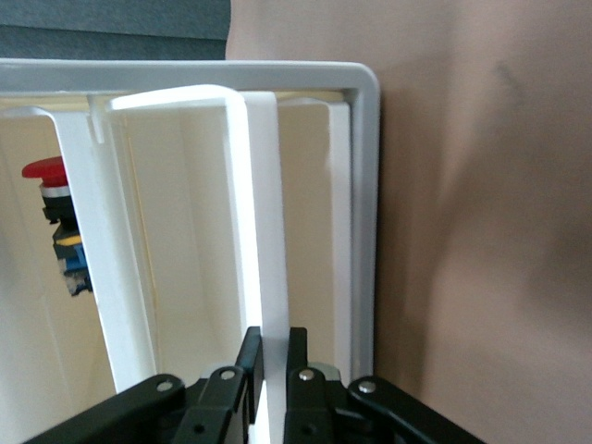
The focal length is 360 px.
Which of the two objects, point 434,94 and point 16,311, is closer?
point 434,94

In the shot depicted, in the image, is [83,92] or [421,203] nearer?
[83,92]

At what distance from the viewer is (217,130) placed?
0.255m

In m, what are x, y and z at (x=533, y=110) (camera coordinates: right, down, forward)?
(0.082, -0.040, 0.124)

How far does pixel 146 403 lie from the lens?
4.00 inches

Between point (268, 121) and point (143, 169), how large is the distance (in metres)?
0.216

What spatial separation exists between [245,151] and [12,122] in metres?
0.210

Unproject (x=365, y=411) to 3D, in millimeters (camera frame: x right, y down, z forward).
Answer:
(20, 55, 105)

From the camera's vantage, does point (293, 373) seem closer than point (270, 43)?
Yes

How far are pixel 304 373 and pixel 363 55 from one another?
186 mm

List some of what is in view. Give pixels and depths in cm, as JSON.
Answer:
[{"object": "red-capped switch", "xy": [47, 176], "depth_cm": 18.6}]

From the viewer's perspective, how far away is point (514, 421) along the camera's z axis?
0.147 m

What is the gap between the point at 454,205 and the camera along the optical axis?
0.164m

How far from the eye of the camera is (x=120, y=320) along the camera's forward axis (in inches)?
7.09

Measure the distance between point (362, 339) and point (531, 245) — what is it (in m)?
0.137

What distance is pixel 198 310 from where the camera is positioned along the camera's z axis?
0.423 metres

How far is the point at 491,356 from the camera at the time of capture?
0.506 ft

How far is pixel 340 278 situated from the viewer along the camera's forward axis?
0.228m
